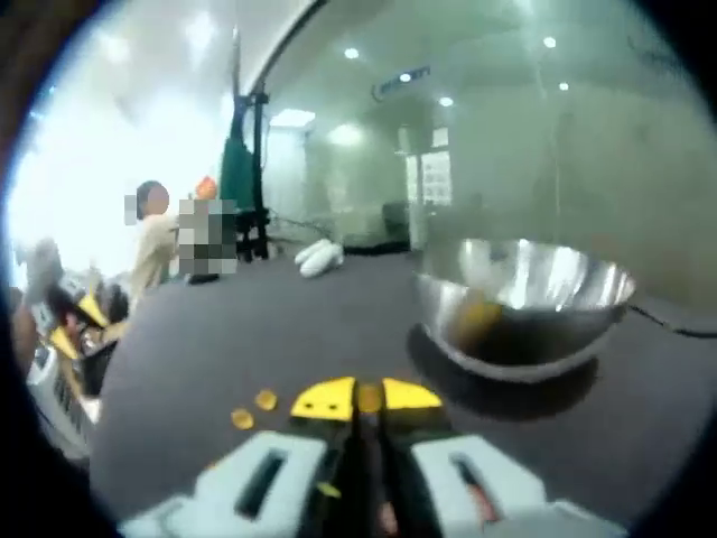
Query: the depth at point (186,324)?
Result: 273 mm
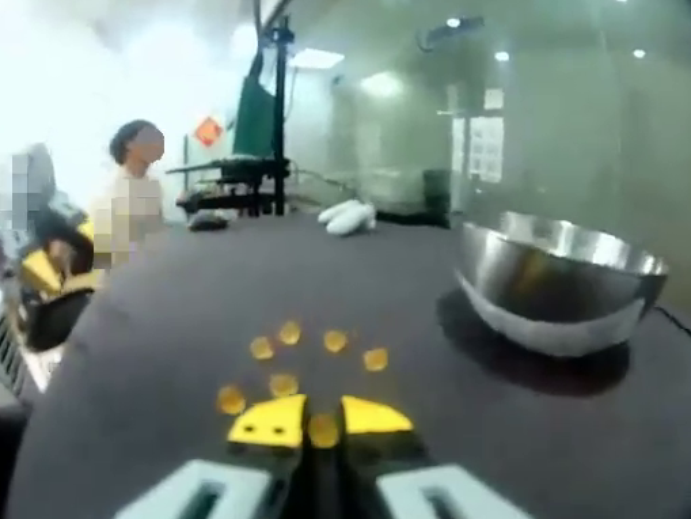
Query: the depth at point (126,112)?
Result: 2588 mm
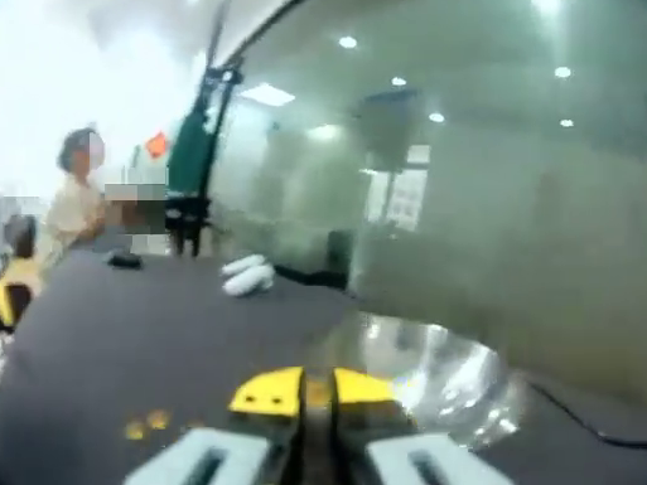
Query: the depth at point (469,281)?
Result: 464 mm
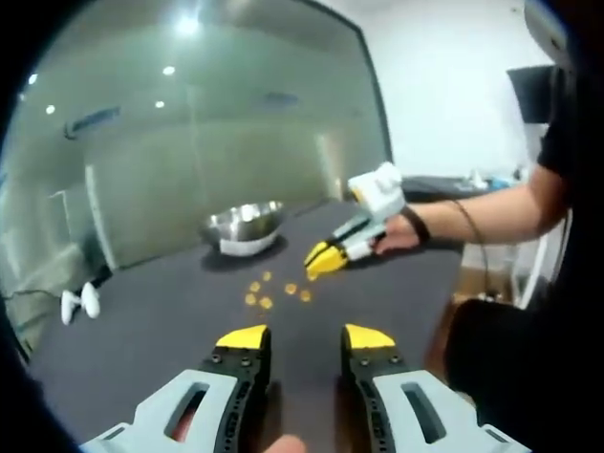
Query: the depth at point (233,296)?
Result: 279 mm
